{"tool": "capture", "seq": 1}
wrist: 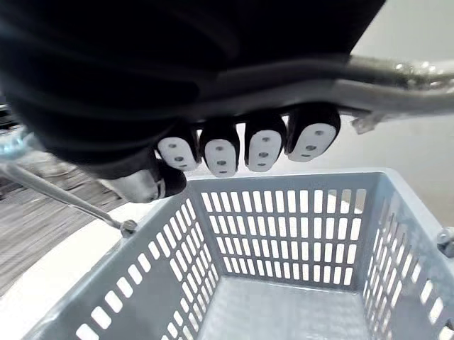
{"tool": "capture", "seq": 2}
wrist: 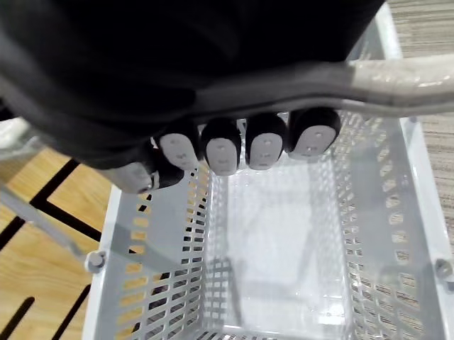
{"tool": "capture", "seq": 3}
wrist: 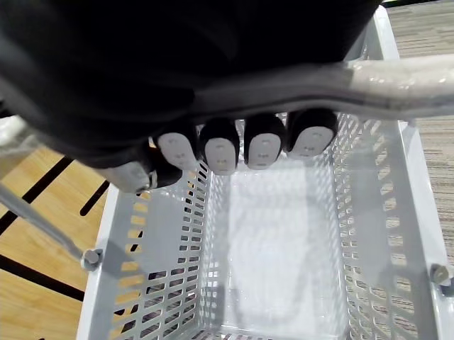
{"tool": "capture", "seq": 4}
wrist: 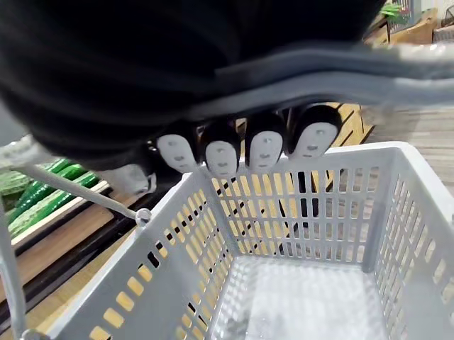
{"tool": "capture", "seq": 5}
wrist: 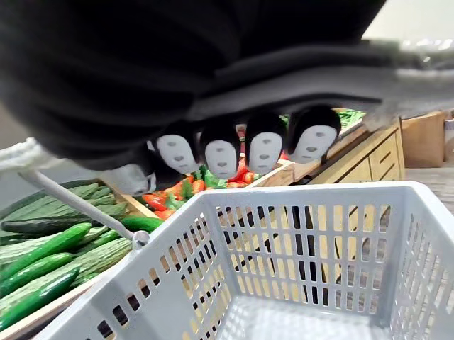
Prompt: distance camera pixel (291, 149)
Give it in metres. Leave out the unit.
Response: 0.088

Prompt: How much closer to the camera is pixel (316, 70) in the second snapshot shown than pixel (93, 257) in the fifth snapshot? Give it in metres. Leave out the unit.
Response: 0.376

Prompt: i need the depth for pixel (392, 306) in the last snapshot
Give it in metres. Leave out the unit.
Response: 0.244

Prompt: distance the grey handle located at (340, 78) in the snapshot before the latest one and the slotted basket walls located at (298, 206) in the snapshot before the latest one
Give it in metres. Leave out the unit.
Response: 0.250

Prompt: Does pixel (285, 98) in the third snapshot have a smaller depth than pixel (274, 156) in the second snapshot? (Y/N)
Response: Y

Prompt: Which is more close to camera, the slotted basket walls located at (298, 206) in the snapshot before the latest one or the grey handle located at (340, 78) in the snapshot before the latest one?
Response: grey handle

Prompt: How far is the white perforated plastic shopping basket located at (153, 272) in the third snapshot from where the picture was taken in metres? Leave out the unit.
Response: 0.237

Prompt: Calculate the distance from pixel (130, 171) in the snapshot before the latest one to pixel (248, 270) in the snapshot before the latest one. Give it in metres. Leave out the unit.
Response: 0.325

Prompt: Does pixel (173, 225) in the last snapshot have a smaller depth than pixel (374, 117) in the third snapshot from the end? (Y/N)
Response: N

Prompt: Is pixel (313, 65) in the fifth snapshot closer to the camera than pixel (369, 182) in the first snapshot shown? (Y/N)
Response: Y

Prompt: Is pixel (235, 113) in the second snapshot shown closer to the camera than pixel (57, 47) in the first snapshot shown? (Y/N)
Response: N

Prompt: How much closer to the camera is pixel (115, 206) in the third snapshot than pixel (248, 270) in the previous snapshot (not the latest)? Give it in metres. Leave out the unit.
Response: 0.172

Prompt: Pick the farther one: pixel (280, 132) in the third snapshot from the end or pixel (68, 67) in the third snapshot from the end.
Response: pixel (280, 132) in the third snapshot from the end

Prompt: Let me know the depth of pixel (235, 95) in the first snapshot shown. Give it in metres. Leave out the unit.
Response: 0.065

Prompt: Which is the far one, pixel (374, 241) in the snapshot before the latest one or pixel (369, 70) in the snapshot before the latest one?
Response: pixel (374, 241) in the snapshot before the latest one

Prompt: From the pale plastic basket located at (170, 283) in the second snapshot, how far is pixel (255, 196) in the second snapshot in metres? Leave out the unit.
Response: 0.195

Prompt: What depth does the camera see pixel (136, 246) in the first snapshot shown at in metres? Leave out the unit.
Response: 0.194

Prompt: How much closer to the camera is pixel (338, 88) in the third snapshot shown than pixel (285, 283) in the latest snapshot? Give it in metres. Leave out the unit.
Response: 0.243

